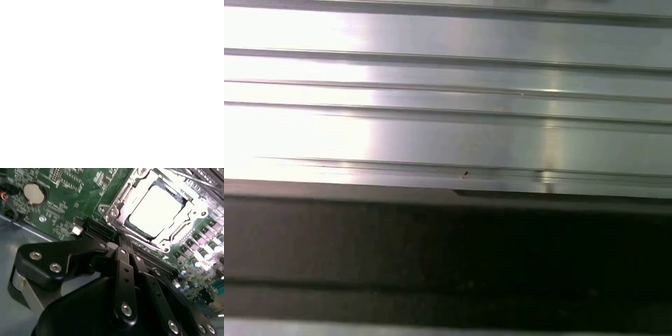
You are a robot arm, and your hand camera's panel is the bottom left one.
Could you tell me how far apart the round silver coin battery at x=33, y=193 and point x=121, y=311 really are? 14.2 centimetres.
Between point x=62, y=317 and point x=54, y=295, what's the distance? 1.8 centimetres.
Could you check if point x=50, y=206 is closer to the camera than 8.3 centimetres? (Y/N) N.
